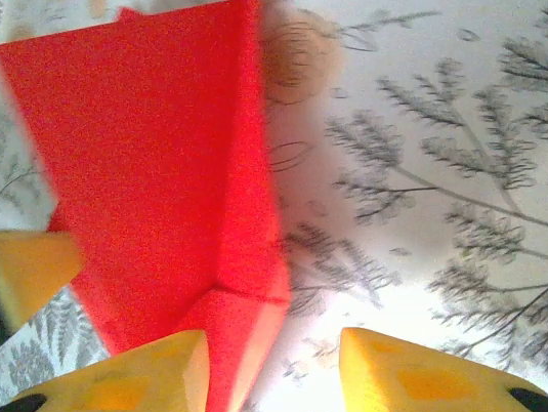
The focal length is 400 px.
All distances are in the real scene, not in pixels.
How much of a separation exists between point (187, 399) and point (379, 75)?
0.096m

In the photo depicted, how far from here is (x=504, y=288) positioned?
0.103 metres

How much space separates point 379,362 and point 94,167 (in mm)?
97

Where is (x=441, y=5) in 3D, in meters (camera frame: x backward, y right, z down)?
(-0.103, 0.044, -0.053)

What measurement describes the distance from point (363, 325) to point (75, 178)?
99 millimetres

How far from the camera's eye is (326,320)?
134 millimetres

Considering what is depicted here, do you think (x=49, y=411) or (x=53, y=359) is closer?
(x=49, y=411)

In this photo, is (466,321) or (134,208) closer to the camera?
(466,321)

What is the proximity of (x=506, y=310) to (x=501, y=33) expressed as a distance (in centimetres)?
7.0

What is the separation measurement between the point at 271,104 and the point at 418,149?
5.2 centimetres

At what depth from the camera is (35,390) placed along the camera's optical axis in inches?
2.59

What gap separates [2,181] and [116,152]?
191 millimetres

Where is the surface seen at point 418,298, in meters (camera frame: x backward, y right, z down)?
(-0.116, 0.041, 0.027)

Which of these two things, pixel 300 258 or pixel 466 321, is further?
pixel 300 258

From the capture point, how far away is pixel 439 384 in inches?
2.80

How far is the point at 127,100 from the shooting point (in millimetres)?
121

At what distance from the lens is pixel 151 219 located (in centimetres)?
13.3

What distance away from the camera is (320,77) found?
125 millimetres

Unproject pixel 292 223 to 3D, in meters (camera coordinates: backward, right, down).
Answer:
(-0.137, 0.006, 0.006)

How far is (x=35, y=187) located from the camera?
9.31 inches

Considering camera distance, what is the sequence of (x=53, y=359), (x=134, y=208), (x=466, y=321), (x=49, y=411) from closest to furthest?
(x=49, y=411), (x=466, y=321), (x=134, y=208), (x=53, y=359)

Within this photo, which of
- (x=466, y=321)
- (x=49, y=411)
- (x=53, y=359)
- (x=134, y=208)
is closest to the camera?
(x=49, y=411)

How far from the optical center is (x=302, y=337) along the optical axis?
14.0cm
